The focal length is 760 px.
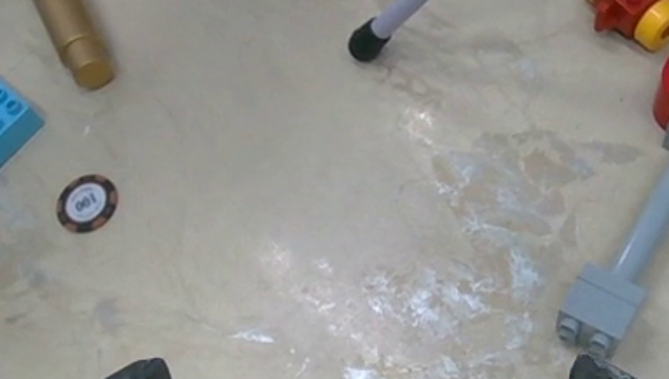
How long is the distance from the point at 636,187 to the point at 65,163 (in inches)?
13.86

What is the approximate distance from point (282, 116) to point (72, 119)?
146 mm

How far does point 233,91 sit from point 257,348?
0.580 ft

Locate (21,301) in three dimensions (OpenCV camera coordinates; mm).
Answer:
(-188, 68, 460)

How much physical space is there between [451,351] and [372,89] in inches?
6.94

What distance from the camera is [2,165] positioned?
515mm

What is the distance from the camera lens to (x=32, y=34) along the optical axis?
0.568m

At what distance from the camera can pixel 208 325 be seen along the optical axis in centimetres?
42.6

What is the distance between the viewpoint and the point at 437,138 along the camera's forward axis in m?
0.454

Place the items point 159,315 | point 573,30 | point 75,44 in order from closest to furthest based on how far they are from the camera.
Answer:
point 159,315
point 573,30
point 75,44

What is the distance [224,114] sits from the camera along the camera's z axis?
496 mm

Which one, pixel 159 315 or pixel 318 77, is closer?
pixel 159 315

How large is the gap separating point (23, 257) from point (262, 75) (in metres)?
0.188

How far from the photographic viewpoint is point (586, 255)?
398 millimetres

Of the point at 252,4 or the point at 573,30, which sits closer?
the point at 573,30

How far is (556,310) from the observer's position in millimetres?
387

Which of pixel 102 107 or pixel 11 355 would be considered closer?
pixel 11 355

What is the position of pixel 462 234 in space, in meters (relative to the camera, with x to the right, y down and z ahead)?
(0.071, 0.026, 0.420)

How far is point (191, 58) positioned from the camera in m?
0.525

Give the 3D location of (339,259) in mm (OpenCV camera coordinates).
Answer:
(3, 40, 428)

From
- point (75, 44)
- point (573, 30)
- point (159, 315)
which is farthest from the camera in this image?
point (75, 44)

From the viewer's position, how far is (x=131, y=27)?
551 millimetres

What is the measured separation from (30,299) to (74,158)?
0.098 metres
